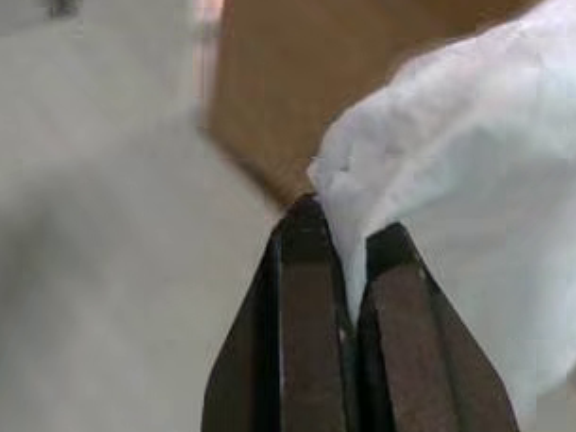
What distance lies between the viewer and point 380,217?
8.6cm

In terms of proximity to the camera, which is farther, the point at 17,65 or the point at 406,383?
the point at 17,65

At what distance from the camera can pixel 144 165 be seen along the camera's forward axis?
86.4 centimetres

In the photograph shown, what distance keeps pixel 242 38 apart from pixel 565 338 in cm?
61.9

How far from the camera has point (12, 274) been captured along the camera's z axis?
2.629 feet

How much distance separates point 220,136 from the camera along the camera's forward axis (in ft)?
2.913

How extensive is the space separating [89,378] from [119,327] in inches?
2.22

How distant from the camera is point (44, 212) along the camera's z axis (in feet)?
2.714

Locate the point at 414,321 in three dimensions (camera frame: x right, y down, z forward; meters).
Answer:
(0.012, 0.010, 0.075)

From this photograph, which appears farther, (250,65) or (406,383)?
(250,65)

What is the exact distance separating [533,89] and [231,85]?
0.716 m

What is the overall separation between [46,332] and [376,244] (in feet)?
2.489

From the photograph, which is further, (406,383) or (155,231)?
(155,231)

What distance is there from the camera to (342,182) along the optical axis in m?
0.092

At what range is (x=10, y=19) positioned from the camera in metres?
0.907

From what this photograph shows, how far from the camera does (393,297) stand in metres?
0.077

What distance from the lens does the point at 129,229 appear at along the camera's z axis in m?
0.836

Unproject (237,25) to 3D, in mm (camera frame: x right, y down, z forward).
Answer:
(-46, -177, 696)

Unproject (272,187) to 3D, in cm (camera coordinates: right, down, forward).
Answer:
(-1.6, -3.3, 86.0)

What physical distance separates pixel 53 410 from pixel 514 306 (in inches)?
28.83

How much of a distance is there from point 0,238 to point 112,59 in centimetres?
25.2
